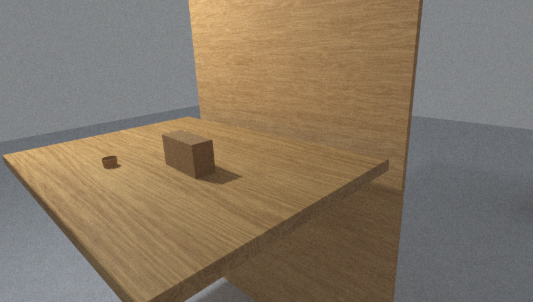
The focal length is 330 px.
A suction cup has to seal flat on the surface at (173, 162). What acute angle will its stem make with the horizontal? 0 degrees.
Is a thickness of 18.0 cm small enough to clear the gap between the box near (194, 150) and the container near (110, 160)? No.
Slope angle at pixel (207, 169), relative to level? 90 degrees.
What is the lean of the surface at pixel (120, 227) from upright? 90 degrees.
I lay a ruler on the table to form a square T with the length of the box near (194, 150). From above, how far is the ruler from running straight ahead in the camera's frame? 47 degrees.
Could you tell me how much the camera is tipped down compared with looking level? 18 degrees.
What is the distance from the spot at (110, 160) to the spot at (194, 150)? 24.2 cm.
